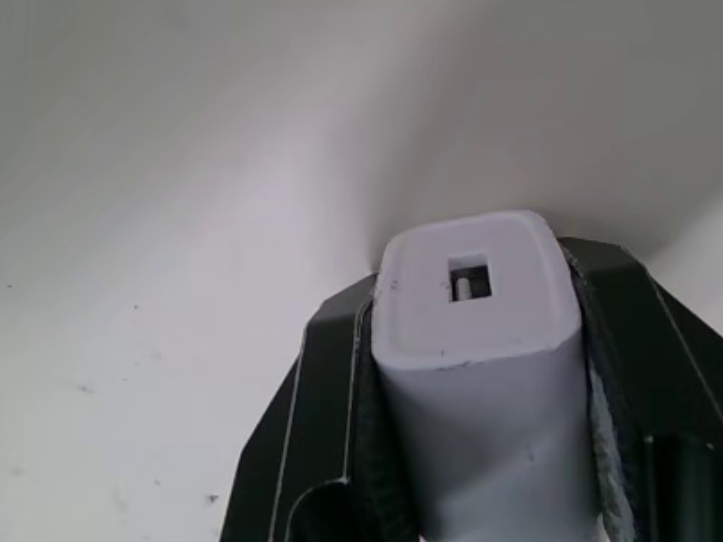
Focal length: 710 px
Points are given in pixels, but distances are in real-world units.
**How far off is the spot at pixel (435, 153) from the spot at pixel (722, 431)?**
approx. 0.048 m

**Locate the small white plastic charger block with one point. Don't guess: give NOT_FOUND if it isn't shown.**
(479, 367)

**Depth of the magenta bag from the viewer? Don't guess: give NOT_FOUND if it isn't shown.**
NOT_FOUND

